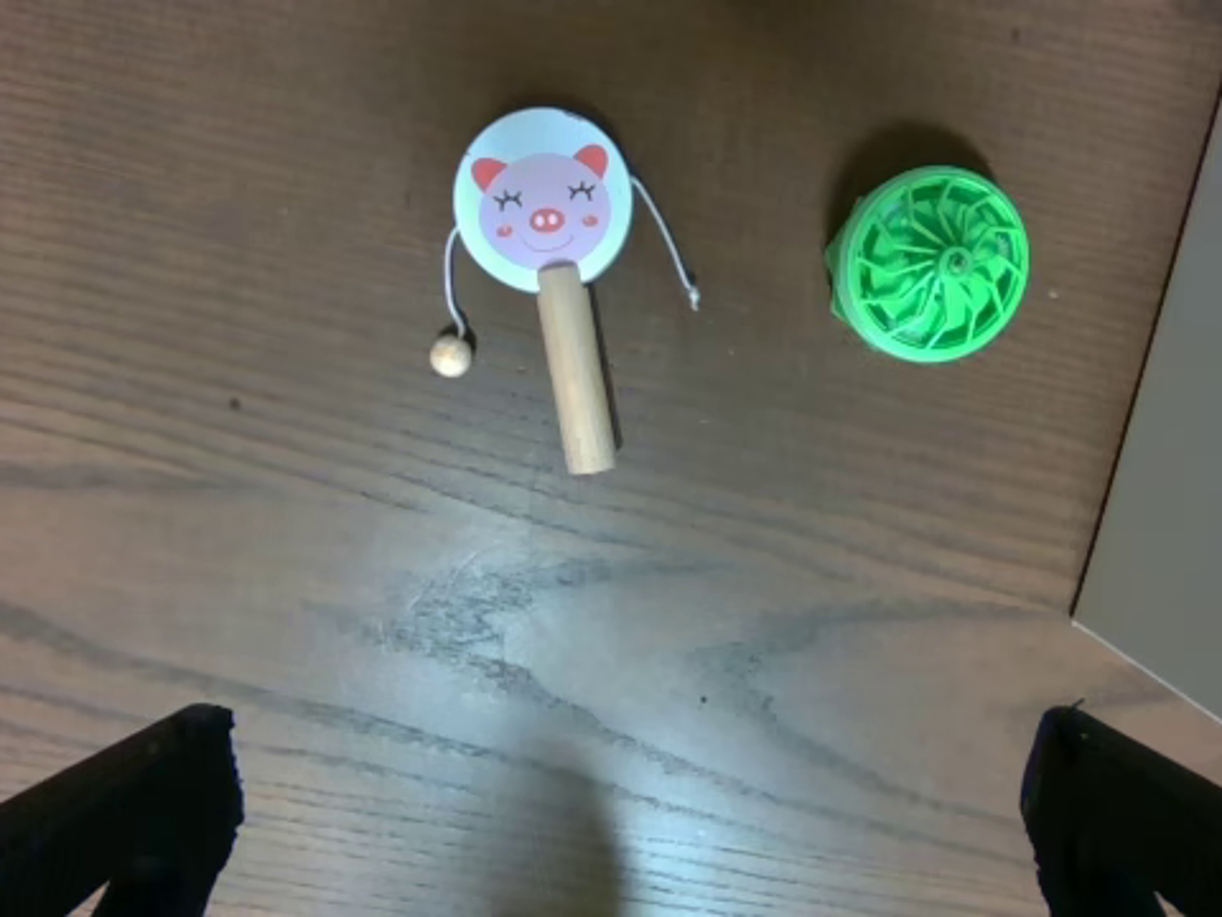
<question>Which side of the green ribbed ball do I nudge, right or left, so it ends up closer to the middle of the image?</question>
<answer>right</answer>
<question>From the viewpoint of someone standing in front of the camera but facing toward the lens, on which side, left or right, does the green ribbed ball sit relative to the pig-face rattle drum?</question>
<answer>left</answer>
